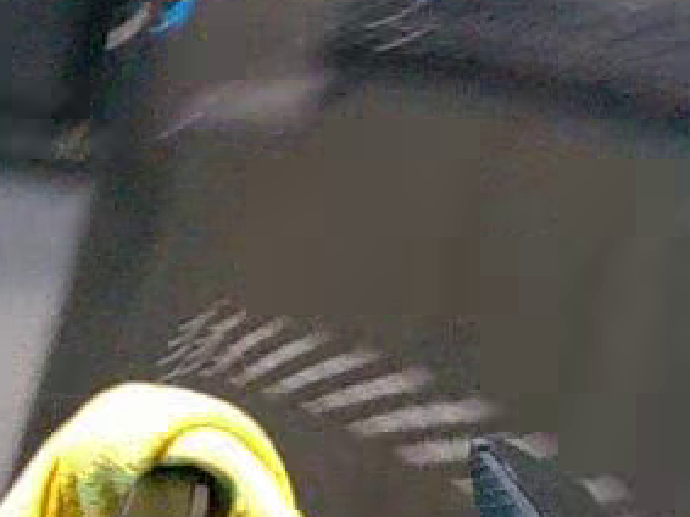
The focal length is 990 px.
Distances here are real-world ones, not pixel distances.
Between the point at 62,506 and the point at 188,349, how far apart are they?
11.44 inches

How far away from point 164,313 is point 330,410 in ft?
0.325

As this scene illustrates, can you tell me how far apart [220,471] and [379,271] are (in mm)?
252

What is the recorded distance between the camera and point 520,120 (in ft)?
1.058

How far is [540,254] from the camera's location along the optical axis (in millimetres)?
306

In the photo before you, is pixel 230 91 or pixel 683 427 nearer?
pixel 683 427

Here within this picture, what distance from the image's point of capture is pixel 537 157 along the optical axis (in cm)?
31.5

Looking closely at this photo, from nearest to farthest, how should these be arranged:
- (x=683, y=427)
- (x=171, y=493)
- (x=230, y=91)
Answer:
(x=171, y=493), (x=683, y=427), (x=230, y=91)

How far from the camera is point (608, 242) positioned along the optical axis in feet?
0.960

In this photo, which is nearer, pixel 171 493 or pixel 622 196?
pixel 171 493

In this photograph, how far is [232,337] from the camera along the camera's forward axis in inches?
15.07

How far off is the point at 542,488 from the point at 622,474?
0.186 metres

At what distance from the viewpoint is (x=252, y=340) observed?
1.235 ft

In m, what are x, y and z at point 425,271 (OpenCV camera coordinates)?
(0.026, 0.005, 0.332)

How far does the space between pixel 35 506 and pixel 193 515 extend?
0.029m

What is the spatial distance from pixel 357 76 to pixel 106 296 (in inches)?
5.92

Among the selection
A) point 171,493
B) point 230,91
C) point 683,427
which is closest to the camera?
point 171,493

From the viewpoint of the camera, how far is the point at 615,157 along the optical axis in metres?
0.299

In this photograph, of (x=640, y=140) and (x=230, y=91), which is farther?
(x=230, y=91)

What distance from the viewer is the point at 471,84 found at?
33.8 cm

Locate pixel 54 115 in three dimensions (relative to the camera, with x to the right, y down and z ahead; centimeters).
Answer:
(-19.6, -9.6, 66.0)

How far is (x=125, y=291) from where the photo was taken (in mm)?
426

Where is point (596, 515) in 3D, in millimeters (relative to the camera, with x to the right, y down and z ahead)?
(23, 24, 93)
